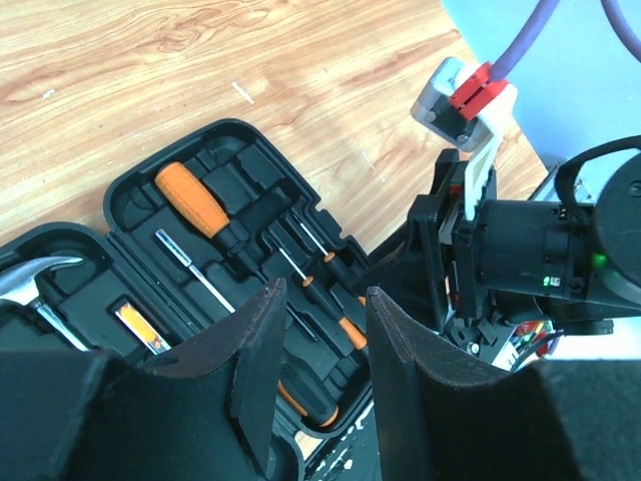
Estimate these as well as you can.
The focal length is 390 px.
Input: Sliding the orange-handled screwdriver at pixel <201, 205> toward the hammer at pixel <22, 281>? Push it right or left, as the camera sees it?
Output: Left
Input: Reading the scene left to right like a line of text, which comes first, the orange-handled screwdriver at pixel <201, 205> or the hammer at pixel <22, 281>?
Output: The hammer
Input: Using top-left origin pixel coordinates, which of the hammer at pixel <22, 281> or the orange-handled screwdriver at pixel <201, 205> has the minimum vertical coordinate?
Output: The orange-handled screwdriver
Input: If fog creeps into the image from the top edge, which of the orange-handled screwdriver at pixel <201, 205> or the hammer at pixel <22, 281> is swallowed first?
Output: The orange-handled screwdriver
